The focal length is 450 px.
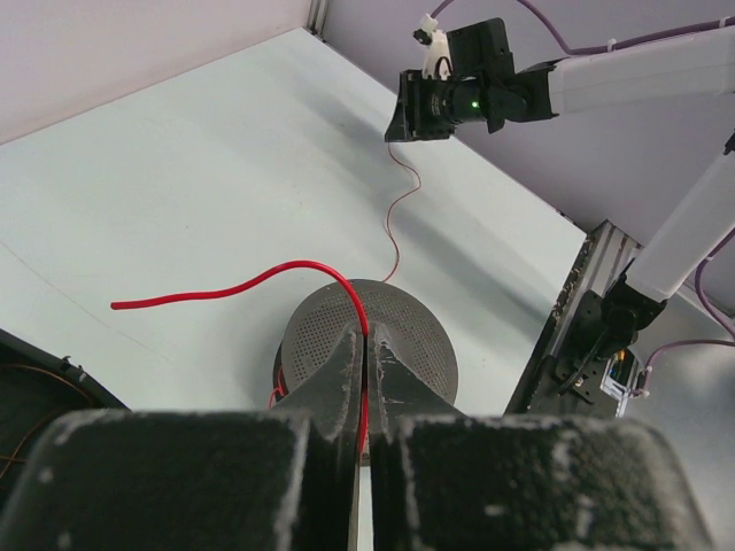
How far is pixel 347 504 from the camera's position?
6.3cm

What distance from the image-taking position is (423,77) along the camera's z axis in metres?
0.637

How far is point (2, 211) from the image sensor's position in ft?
1.673

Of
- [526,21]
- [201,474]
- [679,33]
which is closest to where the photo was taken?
[201,474]

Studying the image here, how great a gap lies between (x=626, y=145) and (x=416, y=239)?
425 millimetres

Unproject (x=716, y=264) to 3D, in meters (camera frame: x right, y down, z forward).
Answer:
(0.627, -0.026, 0.808)

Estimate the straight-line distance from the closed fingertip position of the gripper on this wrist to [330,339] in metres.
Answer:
0.341

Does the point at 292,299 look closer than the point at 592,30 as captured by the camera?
Yes

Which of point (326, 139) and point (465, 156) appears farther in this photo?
point (465, 156)

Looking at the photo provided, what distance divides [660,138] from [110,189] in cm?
84.7

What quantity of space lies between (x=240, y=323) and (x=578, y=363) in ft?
1.562

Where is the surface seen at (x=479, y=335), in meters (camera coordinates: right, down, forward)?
(0.153, 0.080, 0.636)

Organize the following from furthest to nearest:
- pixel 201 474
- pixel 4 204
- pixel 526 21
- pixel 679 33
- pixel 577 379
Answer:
pixel 526 21 → pixel 577 379 → pixel 4 204 → pixel 679 33 → pixel 201 474

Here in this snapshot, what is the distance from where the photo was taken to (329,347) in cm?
48.0

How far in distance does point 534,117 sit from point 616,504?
22.87 inches

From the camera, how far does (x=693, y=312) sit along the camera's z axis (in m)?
0.816

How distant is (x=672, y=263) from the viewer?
0.532 m

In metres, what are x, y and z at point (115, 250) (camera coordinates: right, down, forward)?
(-0.304, -0.034, 0.529)

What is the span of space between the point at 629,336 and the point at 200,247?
57.5cm

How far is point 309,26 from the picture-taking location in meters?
0.960

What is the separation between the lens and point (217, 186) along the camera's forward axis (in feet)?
2.062

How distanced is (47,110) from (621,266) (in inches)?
36.98

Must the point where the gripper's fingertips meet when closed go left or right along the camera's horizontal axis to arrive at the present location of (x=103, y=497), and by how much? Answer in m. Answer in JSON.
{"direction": "left", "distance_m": 0.017}

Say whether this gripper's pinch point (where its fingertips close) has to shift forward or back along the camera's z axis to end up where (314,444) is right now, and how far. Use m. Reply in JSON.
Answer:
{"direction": "back", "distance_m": 0.107}

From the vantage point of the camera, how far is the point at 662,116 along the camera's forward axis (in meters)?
0.725

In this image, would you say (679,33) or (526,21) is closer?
(679,33)

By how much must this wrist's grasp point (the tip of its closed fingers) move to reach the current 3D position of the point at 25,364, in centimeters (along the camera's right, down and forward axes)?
(-29.8, 5.7, 23.6)
